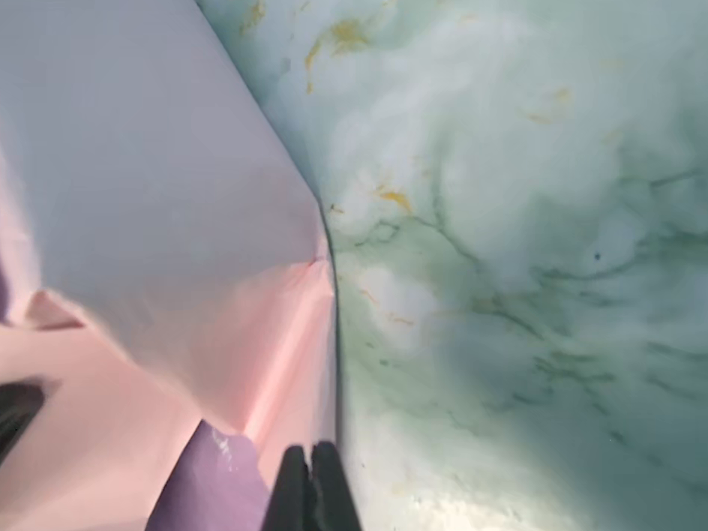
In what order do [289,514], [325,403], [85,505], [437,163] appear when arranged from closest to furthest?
[289,514], [437,163], [325,403], [85,505]

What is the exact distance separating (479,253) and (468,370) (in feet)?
0.08

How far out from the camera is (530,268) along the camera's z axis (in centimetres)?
10.3

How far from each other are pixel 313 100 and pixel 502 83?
5.2cm

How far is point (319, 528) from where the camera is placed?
3.07 inches

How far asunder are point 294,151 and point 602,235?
0.258 ft

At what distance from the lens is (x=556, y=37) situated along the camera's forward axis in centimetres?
9.4

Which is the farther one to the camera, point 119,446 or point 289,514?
point 119,446

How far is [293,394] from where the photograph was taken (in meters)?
0.14

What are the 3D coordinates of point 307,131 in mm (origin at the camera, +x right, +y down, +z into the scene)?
(-13, -35, 135)

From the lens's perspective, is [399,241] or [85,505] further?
[85,505]

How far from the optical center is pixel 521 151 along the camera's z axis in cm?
10.1

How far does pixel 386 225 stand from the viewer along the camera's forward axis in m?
0.12

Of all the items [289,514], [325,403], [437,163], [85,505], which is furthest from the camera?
[85,505]

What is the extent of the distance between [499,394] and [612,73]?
6.2cm

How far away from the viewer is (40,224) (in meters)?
0.08

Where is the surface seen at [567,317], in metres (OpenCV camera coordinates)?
(0.039, 0.008, 0.101)

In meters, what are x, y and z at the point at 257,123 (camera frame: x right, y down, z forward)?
(-0.026, -0.037, 0.132)

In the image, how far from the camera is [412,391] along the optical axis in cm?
12.4

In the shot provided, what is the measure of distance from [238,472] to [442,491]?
0.07 m

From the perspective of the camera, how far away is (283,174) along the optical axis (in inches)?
5.06

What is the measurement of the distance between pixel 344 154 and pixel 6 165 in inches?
2.99

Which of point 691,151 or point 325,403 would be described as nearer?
point 691,151
